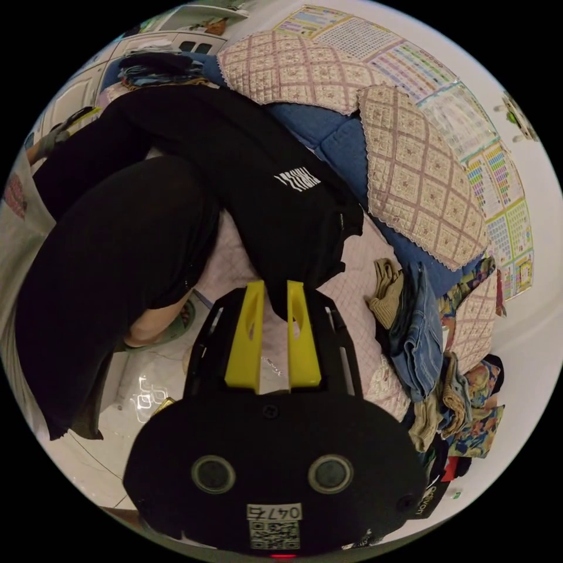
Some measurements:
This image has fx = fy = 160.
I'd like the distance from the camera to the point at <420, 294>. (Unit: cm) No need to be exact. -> 43
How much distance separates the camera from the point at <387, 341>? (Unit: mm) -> 386
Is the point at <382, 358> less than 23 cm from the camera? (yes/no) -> no
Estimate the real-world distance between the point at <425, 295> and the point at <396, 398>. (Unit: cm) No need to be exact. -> 36
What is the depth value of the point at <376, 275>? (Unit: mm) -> 528
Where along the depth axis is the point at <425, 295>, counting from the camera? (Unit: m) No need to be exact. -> 0.42
